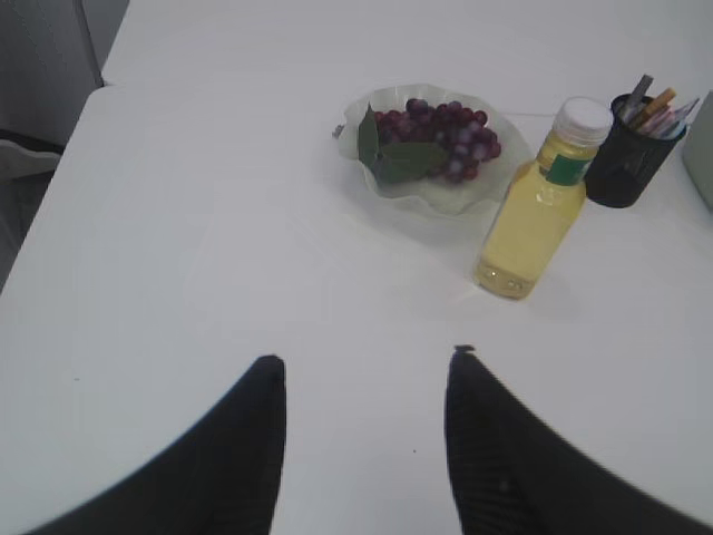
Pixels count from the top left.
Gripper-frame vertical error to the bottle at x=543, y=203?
The gripper should go 5.4 cm down.

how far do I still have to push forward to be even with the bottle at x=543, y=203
About 33.6 cm, forward only.

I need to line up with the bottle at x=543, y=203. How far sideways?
Best guess: 14.9 cm to the right.

